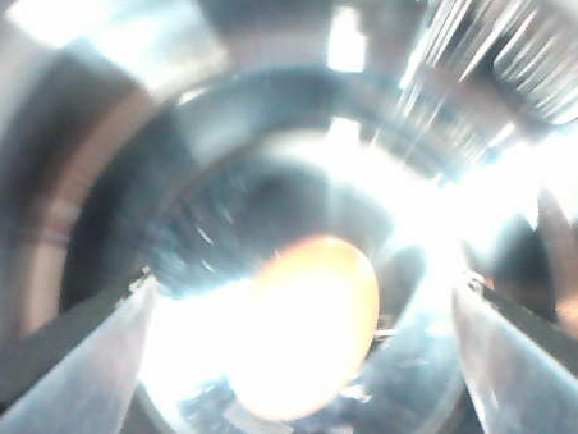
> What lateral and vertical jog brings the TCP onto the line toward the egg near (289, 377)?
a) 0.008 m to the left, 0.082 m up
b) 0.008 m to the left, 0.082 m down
b
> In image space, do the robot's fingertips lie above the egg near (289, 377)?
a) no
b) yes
b
